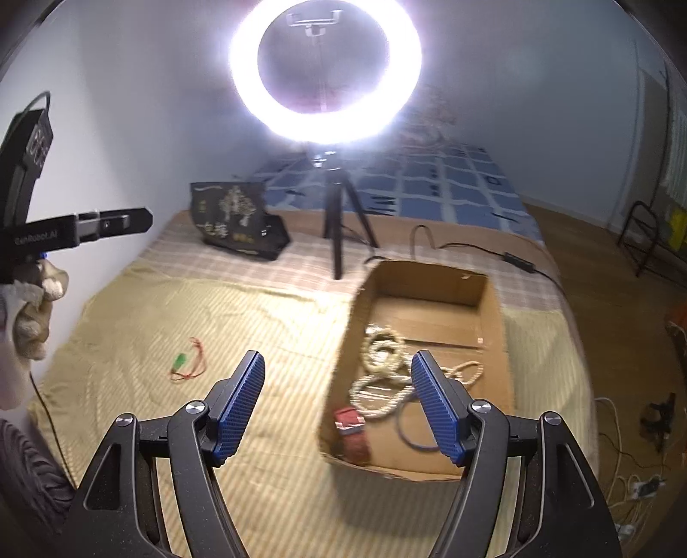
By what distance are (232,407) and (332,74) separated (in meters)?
0.378

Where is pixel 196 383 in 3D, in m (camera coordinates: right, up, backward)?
(-0.190, -0.131, -0.301)

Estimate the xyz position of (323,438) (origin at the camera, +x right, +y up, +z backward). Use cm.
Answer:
(-1.2, -13.2, -20.0)

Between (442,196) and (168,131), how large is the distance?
0.818 metres

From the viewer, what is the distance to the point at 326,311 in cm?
37.8

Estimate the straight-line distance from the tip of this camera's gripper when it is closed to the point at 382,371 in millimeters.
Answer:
177

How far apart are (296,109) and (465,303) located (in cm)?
37.1

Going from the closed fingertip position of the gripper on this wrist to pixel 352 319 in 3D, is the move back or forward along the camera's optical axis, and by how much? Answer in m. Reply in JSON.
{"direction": "forward", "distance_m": 0.165}

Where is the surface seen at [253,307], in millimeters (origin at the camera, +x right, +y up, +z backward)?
(-132, -35, -396)

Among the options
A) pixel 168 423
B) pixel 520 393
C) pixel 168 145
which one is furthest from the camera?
pixel 168 145

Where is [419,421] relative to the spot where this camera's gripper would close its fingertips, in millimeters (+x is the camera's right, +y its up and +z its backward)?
(85, -108, -115)

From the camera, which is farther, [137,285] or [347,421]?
[137,285]

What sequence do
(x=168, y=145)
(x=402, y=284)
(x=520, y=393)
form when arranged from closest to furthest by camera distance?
(x=520, y=393), (x=402, y=284), (x=168, y=145)

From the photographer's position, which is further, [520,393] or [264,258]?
[264,258]

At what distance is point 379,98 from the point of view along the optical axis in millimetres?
279

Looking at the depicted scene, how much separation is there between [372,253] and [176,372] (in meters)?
0.385

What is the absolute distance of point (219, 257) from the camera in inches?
19.93

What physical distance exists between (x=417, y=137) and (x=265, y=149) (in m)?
0.656

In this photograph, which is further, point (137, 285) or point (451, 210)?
point (451, 210)

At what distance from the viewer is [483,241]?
0.483m

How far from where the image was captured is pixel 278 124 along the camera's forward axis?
33.1 cm

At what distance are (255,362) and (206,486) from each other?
0.204ft

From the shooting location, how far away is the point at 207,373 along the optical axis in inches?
12.30

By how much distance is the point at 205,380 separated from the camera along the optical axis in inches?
11.95

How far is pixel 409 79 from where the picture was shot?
24.7cm

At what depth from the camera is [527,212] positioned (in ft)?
2.008

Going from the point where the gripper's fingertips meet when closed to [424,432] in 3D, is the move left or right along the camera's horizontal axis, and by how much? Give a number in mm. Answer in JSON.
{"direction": "right", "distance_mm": 89}
